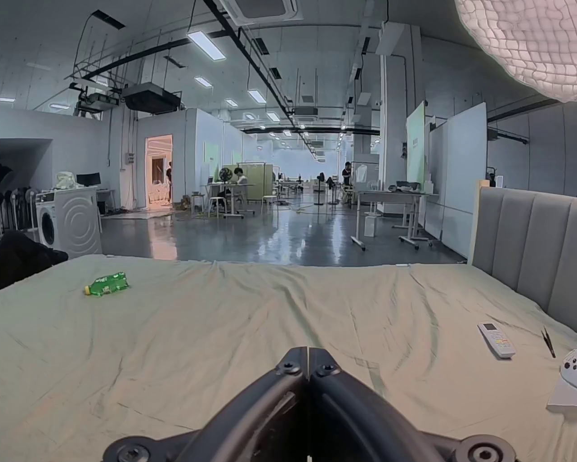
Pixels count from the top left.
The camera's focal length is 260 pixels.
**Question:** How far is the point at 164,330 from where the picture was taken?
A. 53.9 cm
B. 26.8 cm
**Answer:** A. 53.9 cm

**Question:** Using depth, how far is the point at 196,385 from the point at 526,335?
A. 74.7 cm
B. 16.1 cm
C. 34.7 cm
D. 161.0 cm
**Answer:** A. 74.7 cm

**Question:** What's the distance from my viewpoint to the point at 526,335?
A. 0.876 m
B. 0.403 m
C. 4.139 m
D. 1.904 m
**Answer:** B. 0.403 m

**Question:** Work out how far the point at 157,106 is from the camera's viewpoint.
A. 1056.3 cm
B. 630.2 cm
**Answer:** B. 630.2 cm

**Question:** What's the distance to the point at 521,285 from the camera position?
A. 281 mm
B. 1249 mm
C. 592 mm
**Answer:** C. 592 mm

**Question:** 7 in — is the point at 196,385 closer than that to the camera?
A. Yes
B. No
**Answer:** B. No

